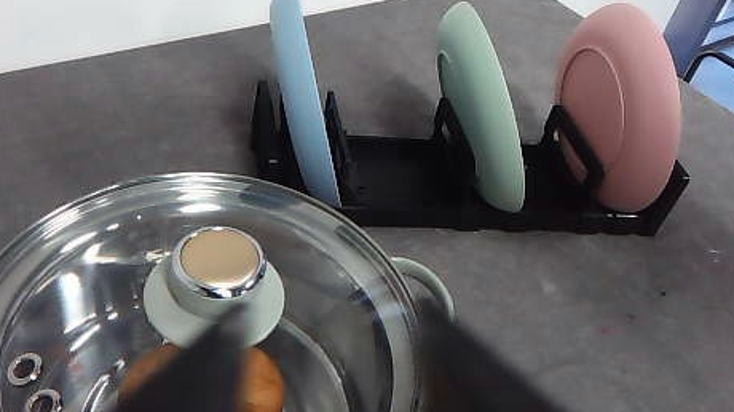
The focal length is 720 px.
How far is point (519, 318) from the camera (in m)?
0.619
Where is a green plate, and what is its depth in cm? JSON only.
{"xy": [471, 75], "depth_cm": 59.0}
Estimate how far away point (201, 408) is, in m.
0.100
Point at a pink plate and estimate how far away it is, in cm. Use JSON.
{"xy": [616, 87], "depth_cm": 64.3}
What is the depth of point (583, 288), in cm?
66.1
